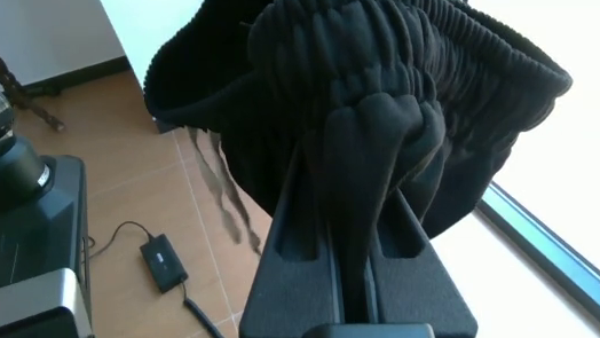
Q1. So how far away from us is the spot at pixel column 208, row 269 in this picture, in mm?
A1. 1373

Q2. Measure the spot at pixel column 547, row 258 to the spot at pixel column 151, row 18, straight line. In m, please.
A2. 1.865

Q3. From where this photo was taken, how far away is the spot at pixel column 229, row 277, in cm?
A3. 133.9

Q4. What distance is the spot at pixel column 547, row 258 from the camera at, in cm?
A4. 111.2

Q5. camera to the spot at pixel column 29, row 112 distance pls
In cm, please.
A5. 232.1

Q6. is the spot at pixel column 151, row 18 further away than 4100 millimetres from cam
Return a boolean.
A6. False

